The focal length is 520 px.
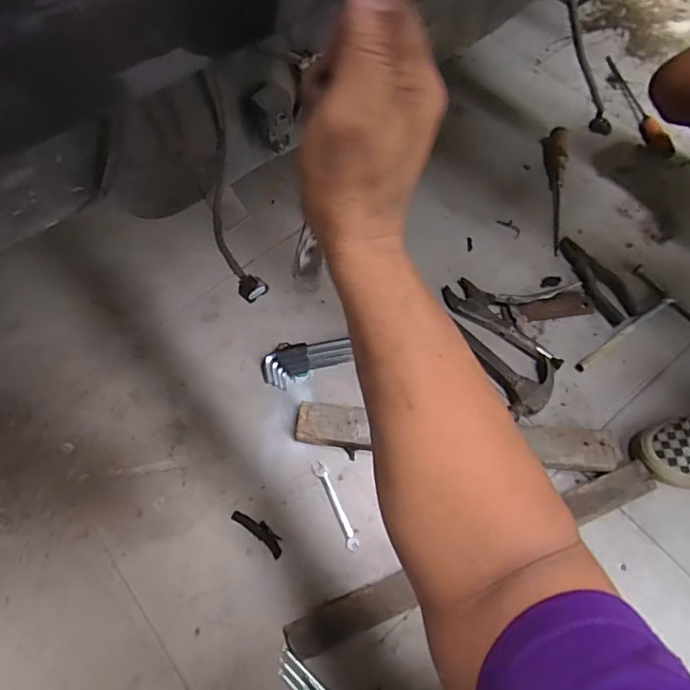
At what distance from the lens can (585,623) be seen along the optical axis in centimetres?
23.5

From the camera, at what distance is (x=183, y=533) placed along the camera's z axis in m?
0.75

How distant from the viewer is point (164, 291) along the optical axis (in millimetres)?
925

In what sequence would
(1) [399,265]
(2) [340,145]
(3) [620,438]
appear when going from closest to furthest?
(2) [340,145], (1) [399,265], (3) [620,438]

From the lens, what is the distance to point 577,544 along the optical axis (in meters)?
0.28

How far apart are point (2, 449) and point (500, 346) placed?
2.616 ft

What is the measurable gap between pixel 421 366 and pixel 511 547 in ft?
0.34

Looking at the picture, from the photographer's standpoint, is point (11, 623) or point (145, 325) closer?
point (11, 623)

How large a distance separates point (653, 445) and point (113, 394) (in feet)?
2.67

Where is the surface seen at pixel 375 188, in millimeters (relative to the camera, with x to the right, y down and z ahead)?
(15, -75, 250)

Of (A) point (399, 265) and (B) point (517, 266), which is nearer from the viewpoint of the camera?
(A) point (399, 265)

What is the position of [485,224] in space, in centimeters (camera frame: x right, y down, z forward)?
(25.4, -21.8, 94.6)

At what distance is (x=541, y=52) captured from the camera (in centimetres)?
110.3

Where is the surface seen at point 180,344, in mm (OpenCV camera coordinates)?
(-279, -2, 881)

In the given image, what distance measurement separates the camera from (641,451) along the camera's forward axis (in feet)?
2.45

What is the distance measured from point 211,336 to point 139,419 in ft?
0.58

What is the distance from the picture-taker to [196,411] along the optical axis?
2.714ft

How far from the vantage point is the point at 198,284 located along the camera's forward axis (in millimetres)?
921

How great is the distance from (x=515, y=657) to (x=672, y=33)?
1324 mm

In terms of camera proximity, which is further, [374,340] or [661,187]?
[661,187]

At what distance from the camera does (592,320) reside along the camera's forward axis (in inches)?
33.55

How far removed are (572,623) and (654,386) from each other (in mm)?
669

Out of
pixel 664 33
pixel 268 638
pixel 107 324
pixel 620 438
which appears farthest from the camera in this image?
pixel 664 33
